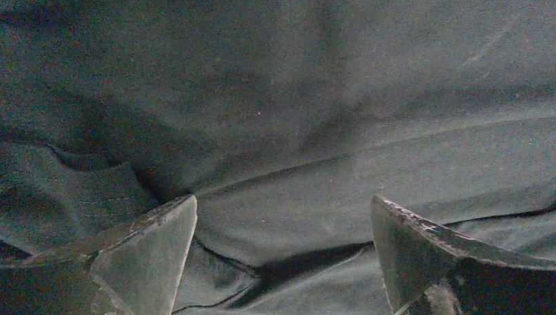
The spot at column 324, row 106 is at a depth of 0.145 metres.
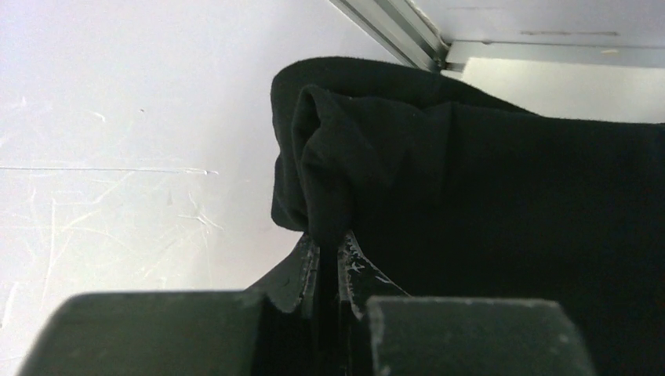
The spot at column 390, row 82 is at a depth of 0.151 metres.
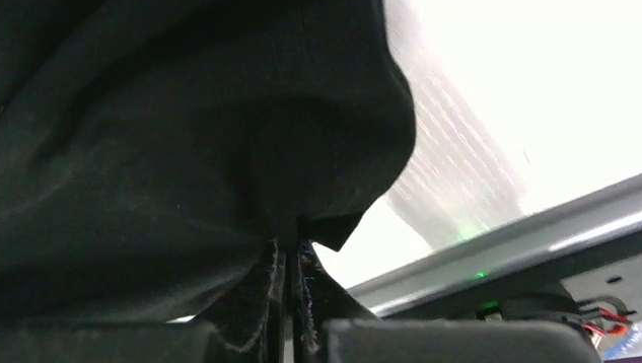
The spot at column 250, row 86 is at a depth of 0.123 metres.
